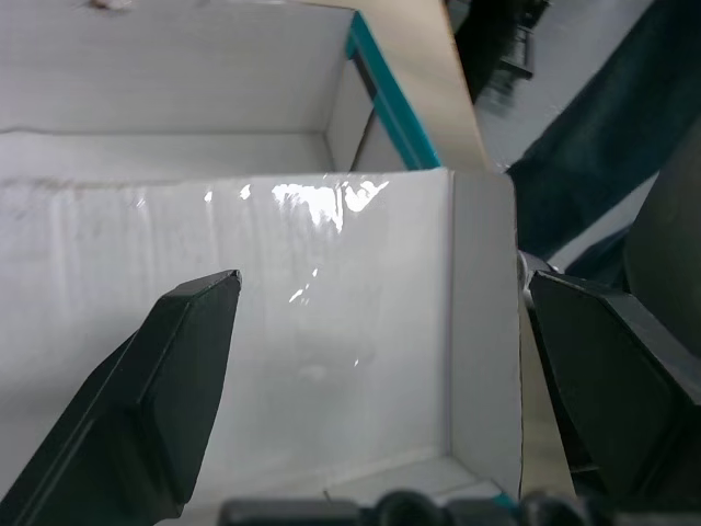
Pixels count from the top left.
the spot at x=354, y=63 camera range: 24 centimeters.
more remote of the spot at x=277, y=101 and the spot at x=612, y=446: The spot at x=277, y=101.
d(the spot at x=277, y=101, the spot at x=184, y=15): 7 centimeters.
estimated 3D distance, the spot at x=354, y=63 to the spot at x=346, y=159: 5 centimeters.
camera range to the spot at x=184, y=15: 21 centimeters.
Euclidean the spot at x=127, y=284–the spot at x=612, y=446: 13 centimeters.
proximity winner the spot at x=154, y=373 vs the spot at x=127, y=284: The spot at x=154, y=373.
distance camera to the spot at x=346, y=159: 26 centimeters.
